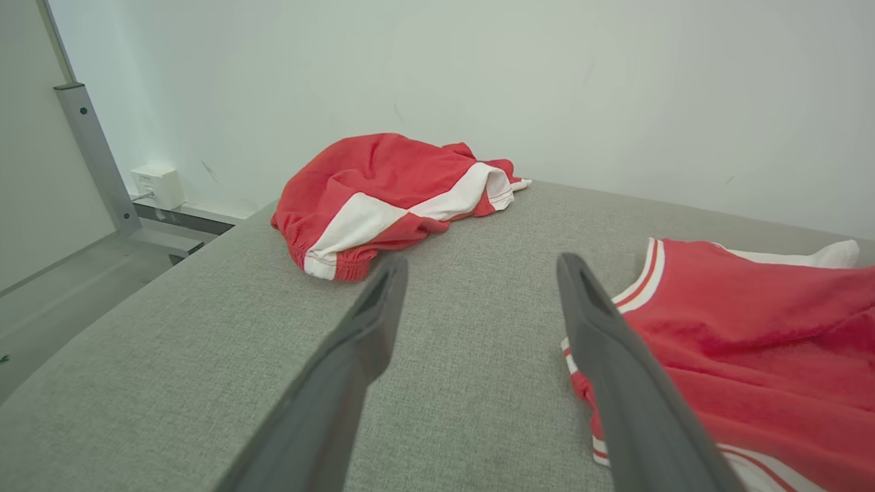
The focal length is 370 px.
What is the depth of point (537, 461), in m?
0.19
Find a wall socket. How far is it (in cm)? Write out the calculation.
Position in the image: (159, 181)
Edges: (151, 164), (166, 209)
Apparent size = √((166 - 151)² + (209 - 164)²) = 47 px
Real size ≈ 10.4 cm
Distance from the camera = focal length × real size / apparent size = 370 × 10.4 / 47 = 81.9 cm
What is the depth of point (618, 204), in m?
0.45
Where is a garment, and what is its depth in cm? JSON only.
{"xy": [793, 361], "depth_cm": 22.5}
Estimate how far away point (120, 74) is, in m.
0.75
